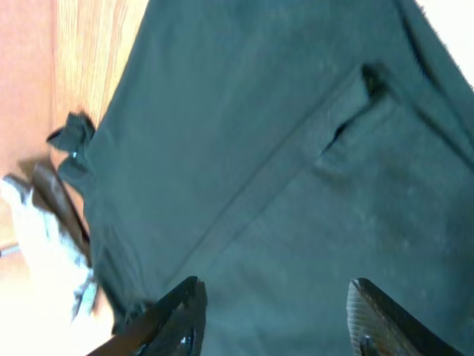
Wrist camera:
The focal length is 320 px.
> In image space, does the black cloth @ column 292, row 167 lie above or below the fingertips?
Above.
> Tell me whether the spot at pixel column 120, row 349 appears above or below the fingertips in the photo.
Below.
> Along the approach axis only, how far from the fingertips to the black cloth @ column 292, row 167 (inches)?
4.1 in forward.
